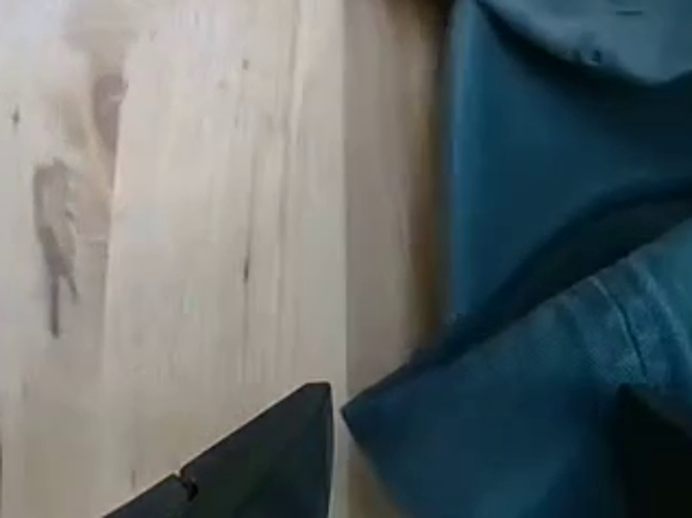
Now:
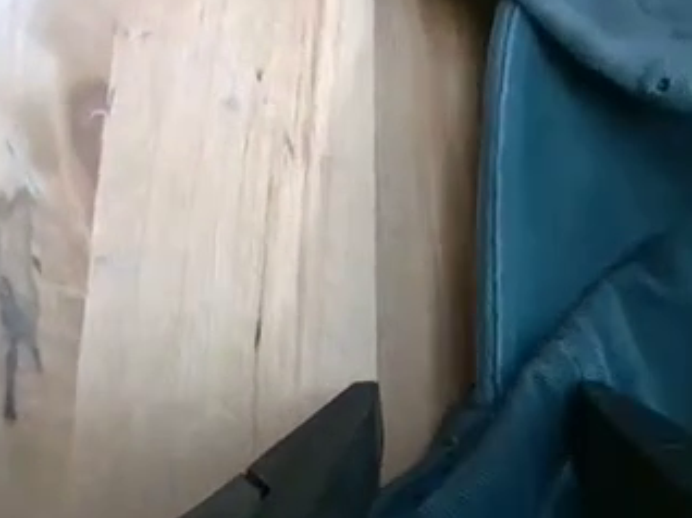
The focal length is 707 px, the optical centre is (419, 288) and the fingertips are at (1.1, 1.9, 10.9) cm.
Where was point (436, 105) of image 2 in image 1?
[399, 86]
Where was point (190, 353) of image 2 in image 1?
[192, 290]
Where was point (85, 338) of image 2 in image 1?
[109, 275]
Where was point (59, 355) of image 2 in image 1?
[90, 287]
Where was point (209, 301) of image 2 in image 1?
[207, 248]
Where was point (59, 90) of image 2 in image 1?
[85, 82]
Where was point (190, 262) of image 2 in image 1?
[191, 217]
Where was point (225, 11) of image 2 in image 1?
[216, 14]
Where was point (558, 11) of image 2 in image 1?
out of view
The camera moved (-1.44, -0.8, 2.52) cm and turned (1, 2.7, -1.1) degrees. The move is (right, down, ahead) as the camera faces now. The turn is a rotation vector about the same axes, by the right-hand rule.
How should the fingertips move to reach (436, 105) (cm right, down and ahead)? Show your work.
Same point in image 1: (399, 86)
Lens distortion: small
Corrected for the turn = (399, 86) rotated by (-1, -2.7, 1.1) degrees = (370, 98)
Shift in x = 370 - 436 = -66 px
Pixels from centre = 370 - 419 = -49 px
Depth = (focal length × move right - pixels from centre × move ahead) / shift = (707 × (-1.44) - (-49) × 2.52) / (-66) = (-1018.08 - (-123.48)) / (-66) = -894.6 / (-66) = 13.6 cm
Right of the camera = (x - centre x) × depth / focal length = (436 - 419) × 13.6 / 707 = 0.3 cm
Down from the camera = (y - centre y) × depth / focal length = (105 - 288) × 13.6 / 707 = -3.5 cm
From the fingertips = (right, down, depth) - fingertips = (0.3, -3.5, 13.6) - (1.1, 1.9, 10.9) = (-0.8, -5.4, 2.7) cm
Would the fingertips close on that exact spot? no
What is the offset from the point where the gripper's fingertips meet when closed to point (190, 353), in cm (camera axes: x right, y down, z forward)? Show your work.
Same point in image 1: (192, 290)
Lens distortion: small
Corrected for the turn = (192, 290) rotated by (-1, -2.7, 1.1) degrees = (155, 298)
Shift in y = 298 - 353 = -55 px
Pixels from centre = 298 - 288 = 10 px
Depth = (focal length × move down - pixels from centre × move ahead) / shift = (707 × (-0.8) - 10 × 2.52) / (-55) = (-565.6 - 25.2) / (-55) = -590.8 / (-55) = 10.7 cm
Right of the camera = (x - centre x) × depth / focal length = (190 - 419) × 10.7 / 707 = -3.5 cm
Down from the camera = (y - centre y) × depth / focal length = (353 - 288) × 10.7 / 707 = 1.0 cm
From the fingertips = (right, down, depth) - fingertips = (-3.5, 1.0, 10.7) - (1.1, 1.9, 10.9) = (-4.6, -0.9, -0.2) cm
Would the fingertips close on that exact spot? maybe
